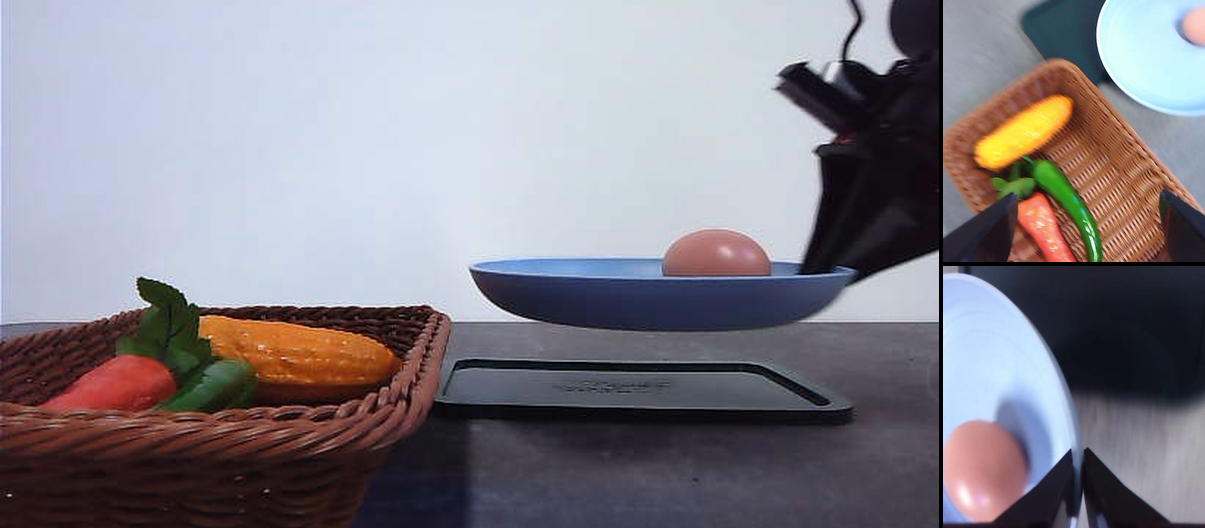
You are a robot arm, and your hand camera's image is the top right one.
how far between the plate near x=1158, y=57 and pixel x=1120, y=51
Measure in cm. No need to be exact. Close to 6 centimeters.
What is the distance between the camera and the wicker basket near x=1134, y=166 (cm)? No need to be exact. Close to 37 centimeters.
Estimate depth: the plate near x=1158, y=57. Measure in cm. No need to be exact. I'd estimate 44 centimeters.
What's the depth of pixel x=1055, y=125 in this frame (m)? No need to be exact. The camera is 0.39 meters from pixel x=1055, y=125.
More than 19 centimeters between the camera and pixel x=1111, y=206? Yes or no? yes
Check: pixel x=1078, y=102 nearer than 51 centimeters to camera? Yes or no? yes
